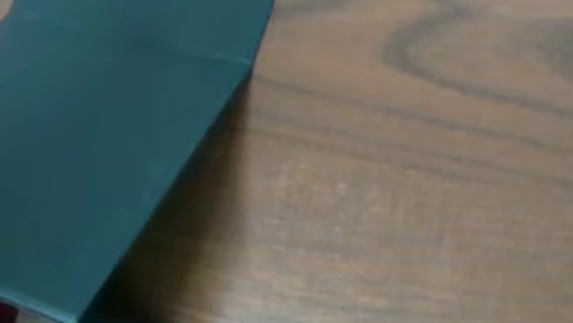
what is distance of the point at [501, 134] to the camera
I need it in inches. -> about 13 inches
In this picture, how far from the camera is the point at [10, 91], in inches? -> about 17 inches
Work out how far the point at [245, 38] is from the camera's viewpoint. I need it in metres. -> about 0.40 metres
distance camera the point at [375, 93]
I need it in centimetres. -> about 37 centimetres
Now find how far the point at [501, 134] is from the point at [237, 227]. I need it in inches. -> about 6 inches
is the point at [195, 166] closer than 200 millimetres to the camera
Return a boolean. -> false
